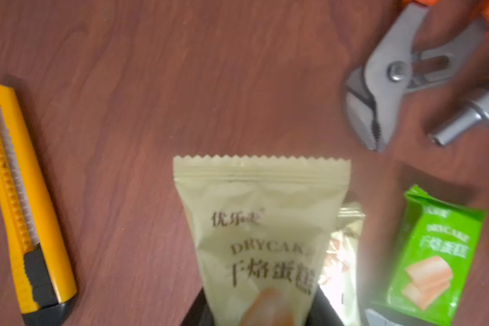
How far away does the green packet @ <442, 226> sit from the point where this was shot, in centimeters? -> Approximately 15.4 cm.
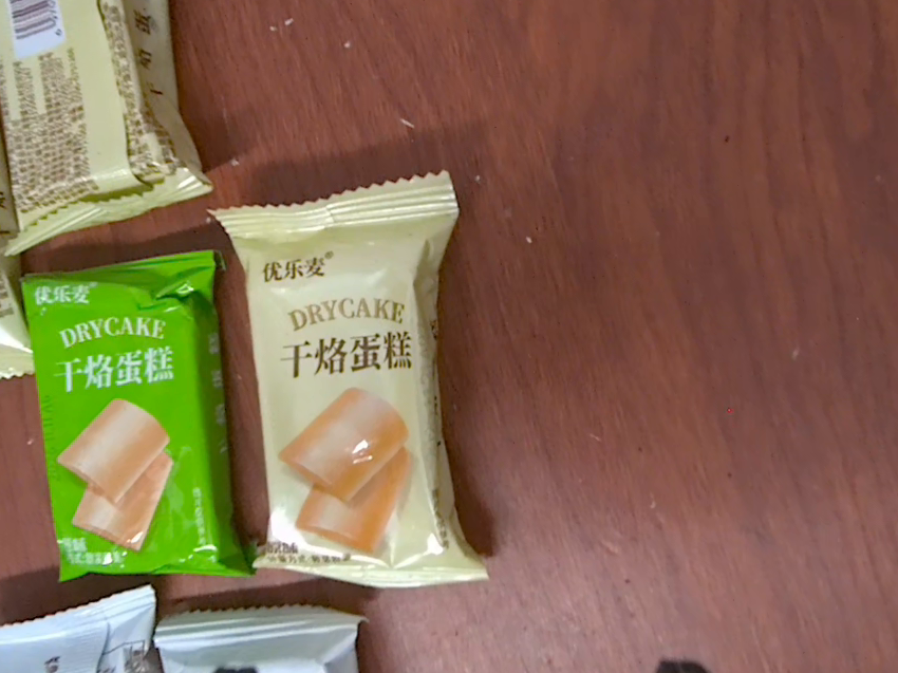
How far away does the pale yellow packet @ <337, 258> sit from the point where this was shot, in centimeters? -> Approximately 15.2 cm.
